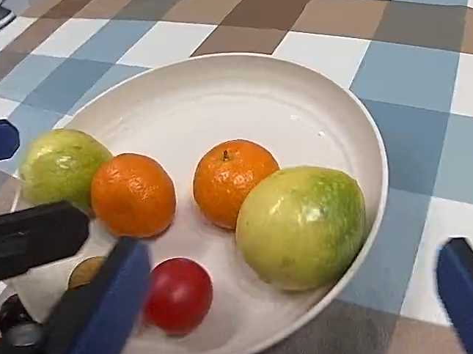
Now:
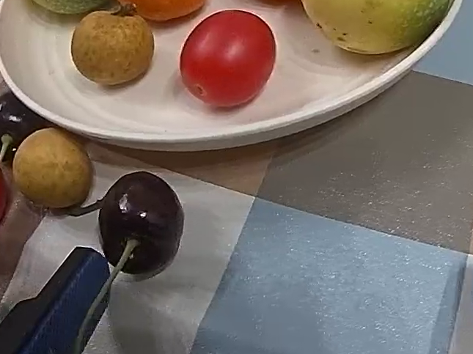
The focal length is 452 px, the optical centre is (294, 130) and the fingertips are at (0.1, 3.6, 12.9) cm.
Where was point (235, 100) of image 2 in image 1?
[180, 329]
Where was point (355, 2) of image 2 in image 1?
[274, 260]
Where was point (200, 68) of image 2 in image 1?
[153, 303]
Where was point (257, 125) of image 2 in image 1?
out of view
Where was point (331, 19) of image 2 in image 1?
[257, 269]
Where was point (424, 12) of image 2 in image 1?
[333, 264]
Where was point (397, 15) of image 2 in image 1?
[308, 269]
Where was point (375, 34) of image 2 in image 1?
[293, 281]
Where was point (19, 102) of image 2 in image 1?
[23, 307]
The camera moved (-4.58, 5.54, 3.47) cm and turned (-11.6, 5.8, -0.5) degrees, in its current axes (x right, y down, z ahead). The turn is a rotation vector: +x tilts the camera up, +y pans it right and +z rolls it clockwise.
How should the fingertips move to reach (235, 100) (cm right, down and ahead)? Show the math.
In image 1: (180, 329)
Lens distortion: too large to triangulate
Depth ≈ 14.0 cm
Right of the camera = (x − centre x) × depth / focal length = (235 − 294) × 14.0 / 452 = -1.8 cm
Down from the camera = (y − centre y) × depth / focal length = (100 − 130) × 14.0 / 452 = -0.9 cm
From the fingertips = (right, down, depth) − fingertips = (-1.8, -0.9, 14.0) − (0.1, 3.6, 12.9) = (-1.9, -4.5, 1.1) cm
Between the fingers? no
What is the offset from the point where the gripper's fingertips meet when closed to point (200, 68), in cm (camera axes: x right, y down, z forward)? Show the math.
In image 1: (153, 303)
Lens distortion: too large to triangulate
Depth ≈ 13.2 cm
Right of the camera = (x − centre x) × depth / focal length = (200 − 294) × 13.2 / 452 = -2.7 cm
Down from the camera = (y − centre y) × depth / focal length = (68 − 130) × 13.2 / 452 = -1.8 cm
From the fingertips = (right, down, depth) − fingertips = (-2.7, -1.8, 13.2) − (0.1, 3.6, 12.9) = (-2.8, -5.4, 0.3) cm
Between the fingers? no
